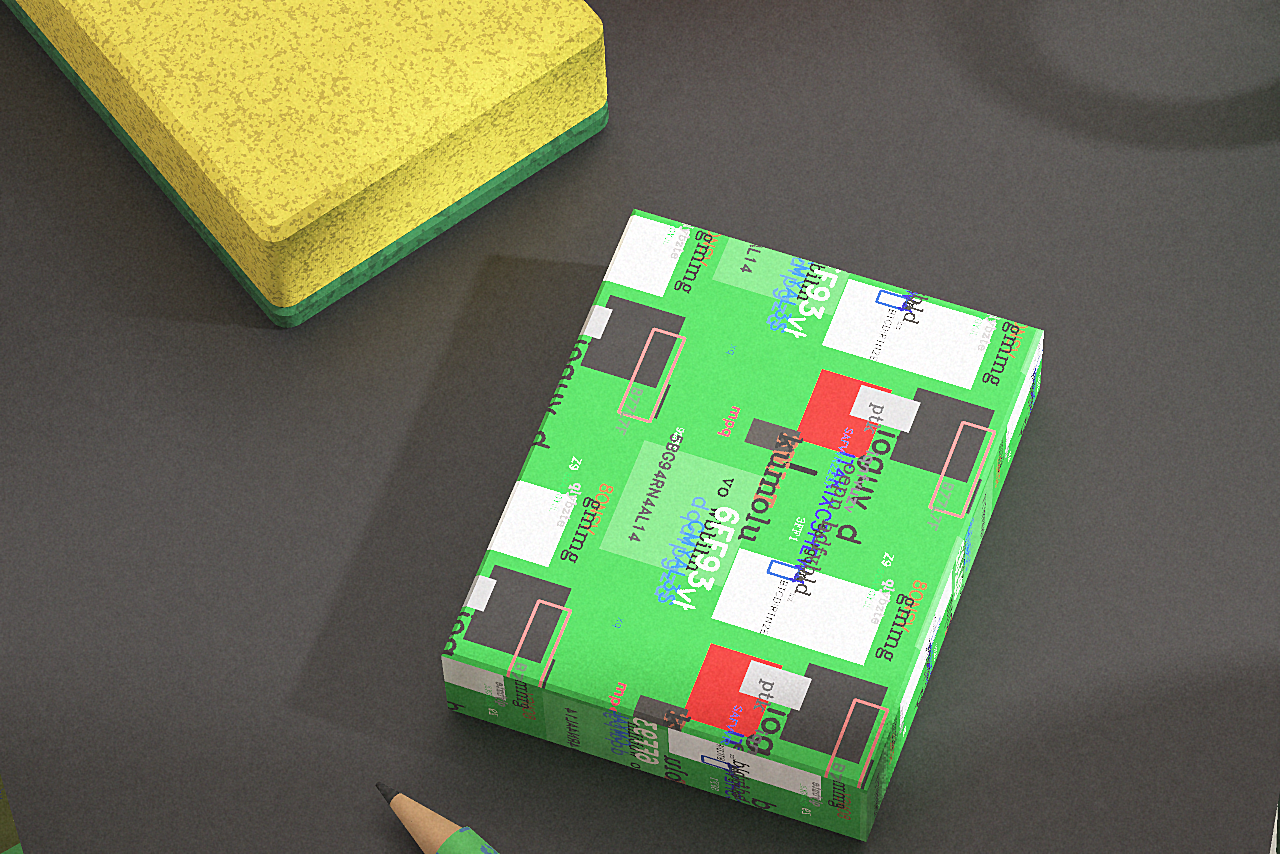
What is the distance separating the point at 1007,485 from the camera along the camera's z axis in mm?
963

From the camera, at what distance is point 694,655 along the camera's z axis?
3.035 feet

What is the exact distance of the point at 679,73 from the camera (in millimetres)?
1007

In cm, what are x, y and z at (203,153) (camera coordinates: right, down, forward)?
(-7.5, -4.7, 96.4)

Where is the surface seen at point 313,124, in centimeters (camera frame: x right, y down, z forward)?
(-5.6, -5.2, 96.6)

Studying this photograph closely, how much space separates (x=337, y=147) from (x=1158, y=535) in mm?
156

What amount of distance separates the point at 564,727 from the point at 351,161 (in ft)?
0.350

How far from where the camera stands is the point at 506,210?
39.12 inches

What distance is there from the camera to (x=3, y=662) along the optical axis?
3.123 ft

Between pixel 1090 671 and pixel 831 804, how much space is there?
5.4 cm

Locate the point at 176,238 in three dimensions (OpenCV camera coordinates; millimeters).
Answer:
(-82, -33, 993)

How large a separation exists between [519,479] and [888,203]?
3.73 inches

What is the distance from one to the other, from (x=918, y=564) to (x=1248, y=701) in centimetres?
6.1

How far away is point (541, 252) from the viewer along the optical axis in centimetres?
98.9

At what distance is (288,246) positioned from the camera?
0.960m

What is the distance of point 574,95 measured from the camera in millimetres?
985

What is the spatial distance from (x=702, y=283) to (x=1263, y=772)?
12.7 cm

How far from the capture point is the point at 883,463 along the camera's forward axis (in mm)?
942
